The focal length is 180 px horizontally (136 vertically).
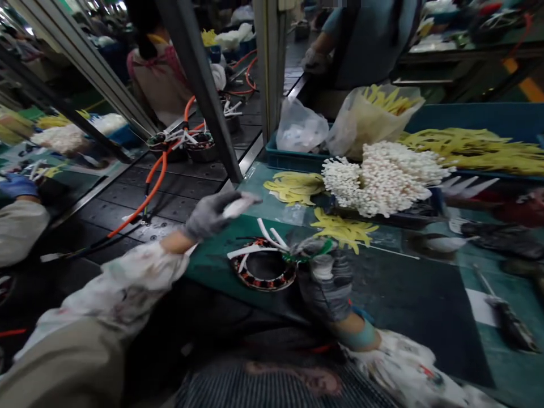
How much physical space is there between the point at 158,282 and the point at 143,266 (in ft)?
0.128

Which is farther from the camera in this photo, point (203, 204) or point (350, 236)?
point (350, 236)

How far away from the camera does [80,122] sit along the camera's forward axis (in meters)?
0.415

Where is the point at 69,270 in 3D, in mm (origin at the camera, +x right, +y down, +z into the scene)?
(-519, 231, 366)

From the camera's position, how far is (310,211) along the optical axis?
18.52 inches

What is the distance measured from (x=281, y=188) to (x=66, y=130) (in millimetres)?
798

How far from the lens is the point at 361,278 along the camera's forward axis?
0.383 meters

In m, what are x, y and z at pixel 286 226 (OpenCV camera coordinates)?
(0.032, 0.072, 0.438)

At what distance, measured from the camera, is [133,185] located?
526 mm

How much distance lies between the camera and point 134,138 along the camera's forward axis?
63.9cm

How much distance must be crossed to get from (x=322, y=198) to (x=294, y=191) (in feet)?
0.243

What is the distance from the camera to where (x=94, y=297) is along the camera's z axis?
0.202m

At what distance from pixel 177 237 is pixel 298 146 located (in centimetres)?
43.4

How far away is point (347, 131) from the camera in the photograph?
16.74 inches

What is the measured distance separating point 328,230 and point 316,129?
0.368 m

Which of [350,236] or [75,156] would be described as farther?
[75,156]

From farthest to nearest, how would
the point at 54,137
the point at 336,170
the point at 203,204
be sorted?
the point at 54,137, the point at 336,170, the point at 203,204

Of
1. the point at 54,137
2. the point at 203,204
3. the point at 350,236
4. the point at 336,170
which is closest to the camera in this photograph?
the point at 203,204

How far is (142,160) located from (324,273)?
2.529 ft

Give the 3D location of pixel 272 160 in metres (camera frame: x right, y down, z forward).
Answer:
(-0.003, -0.170, 0.537)

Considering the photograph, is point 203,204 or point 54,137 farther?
point 54,137

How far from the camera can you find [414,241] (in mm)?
429

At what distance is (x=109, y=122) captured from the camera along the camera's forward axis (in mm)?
609
